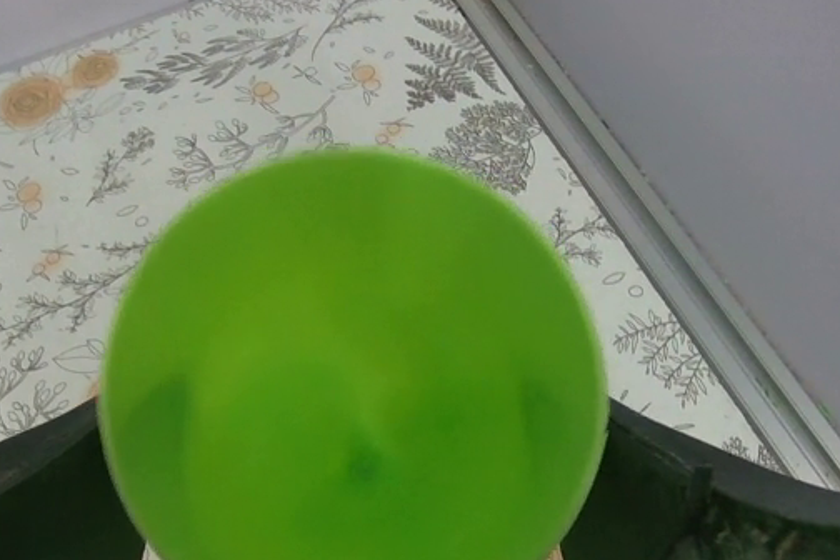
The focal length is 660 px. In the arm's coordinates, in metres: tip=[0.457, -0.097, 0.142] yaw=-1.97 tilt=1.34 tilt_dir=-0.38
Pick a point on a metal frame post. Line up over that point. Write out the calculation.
Metal frame post: at (599, 145)
Where the gripper would land: (352, 391)
Gap right in the picture ≈ 0.123 m
Gap up in the picture ≈ 0.189 m
Picture right, in the arm's axes = (cos(yaw), sin(yaw)) = (cos(-1.97), sin(-1.97)) = (-0.389, -0.921)
Picture up, in the arm's axes = (-sin(yaw), cos(yaw)) = (0.921, -0.389)
Move = gap right × picture right + gap up × picture up = 0.123 × (-0.389, -0.921) + 0.189 × (0.921, -0.389) = (0.126, -0.187) m
New position = tip + move = (0.457, -0.097) + (0.126, -0.187) = (0.583, -0.284) m
Length of the move = √(0.126² + (-0.187)²) = 0.225 m
Lined up before the move (within 0.02 m)? 0.225 ≥ 0.02, so no
